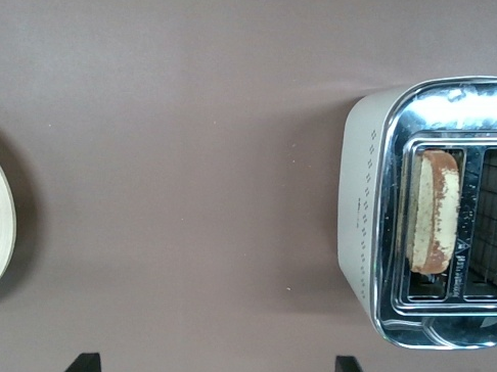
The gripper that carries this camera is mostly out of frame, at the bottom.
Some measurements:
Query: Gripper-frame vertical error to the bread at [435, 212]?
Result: up: 4.6 centimetres
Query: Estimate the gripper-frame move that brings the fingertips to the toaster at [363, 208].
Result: right: 12.6 centimetres; up: 4.5 centimetres; forward: 23.0 centimetres
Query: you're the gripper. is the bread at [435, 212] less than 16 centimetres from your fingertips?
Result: no
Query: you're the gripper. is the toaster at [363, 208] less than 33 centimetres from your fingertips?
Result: yes
